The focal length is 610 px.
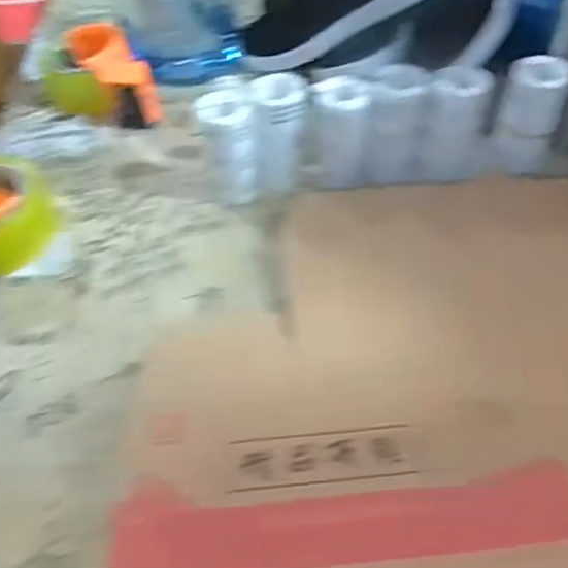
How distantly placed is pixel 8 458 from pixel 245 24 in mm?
534

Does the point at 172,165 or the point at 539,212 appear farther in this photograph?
the point at 172,165

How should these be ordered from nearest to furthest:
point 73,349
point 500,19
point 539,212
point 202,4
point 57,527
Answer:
1. point 57,527
2. point 73,349
3. point 539,212
4. point 500,19
5. point 202,4

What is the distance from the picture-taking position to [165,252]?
1.751 feet

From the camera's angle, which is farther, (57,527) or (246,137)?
(246,137)

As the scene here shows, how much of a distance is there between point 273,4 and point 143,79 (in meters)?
0.221

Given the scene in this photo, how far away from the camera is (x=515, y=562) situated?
0.388 metres

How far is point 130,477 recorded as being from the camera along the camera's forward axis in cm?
41.4

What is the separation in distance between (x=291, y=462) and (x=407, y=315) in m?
0.185

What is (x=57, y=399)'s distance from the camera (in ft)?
1.472

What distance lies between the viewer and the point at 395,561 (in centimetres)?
39.2

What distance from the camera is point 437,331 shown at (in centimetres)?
53.1

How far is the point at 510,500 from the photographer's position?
404 millimetres

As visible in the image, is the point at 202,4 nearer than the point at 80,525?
No

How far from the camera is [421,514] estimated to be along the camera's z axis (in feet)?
1.324

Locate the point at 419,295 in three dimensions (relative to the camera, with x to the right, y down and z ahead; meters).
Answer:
(0.117, 0.009, 0.536)

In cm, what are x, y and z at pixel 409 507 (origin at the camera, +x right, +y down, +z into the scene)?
(8.1, 14.4, 40.5)

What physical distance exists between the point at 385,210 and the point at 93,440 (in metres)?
0.304

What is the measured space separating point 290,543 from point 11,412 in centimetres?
21.7

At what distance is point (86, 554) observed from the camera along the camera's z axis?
0.385 metres

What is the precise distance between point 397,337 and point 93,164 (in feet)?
1.117

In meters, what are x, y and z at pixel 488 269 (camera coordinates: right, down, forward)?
(0.177, -0.013, 0.535)

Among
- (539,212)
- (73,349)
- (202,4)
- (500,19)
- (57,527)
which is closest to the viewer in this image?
(57,527)
